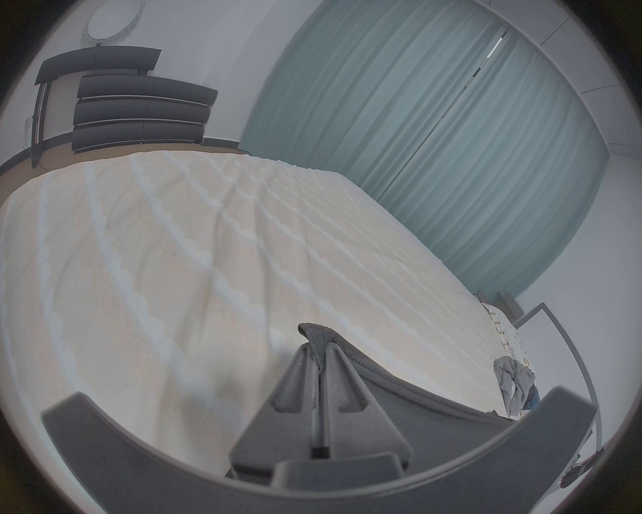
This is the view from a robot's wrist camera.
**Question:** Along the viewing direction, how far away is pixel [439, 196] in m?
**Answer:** 1.114

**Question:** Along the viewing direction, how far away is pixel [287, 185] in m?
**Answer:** 0.433

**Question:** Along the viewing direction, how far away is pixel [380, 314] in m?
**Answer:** 0.259

